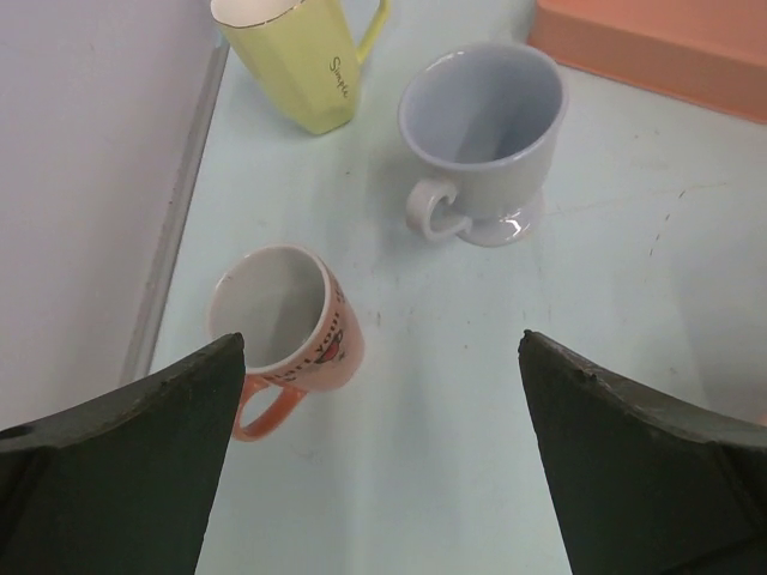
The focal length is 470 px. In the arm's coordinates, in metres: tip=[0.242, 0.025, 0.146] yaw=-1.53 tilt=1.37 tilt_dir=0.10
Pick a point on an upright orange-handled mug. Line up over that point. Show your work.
Upright orange-handled mug: pixel (282, 316)
Going straight down, the gripper lands at: (445, 423)
Gap right in the picture ≈ -0.082 m
Gap up in the picture ≈ 0.055 m
Picture right, in the arm's axes = (cos(yaw), sin(yaw)) = (cos(-1.53), sin(-1.53)) = (0.041, -0.999)
Picture up, in the arm's axes = (-sin(yaw), cos(yaw)) = (0.999, 0.041)
Move = gap right * picture right + gap up * picture up = -0.082 * (0.041, -0.999) + 0.055 * (0.999, 0.041) = (0.052, 0.084) m
Goal = tip + move = (0.242, 0.025) + (0.052, 0.084) = (0.294, 0.109) m
Distance to move = sqrt(0.052^2 + 0.084^2) = 0.099 m
Lined up before the move (within 0.02 m)? 0.099 >= 0.02, so no
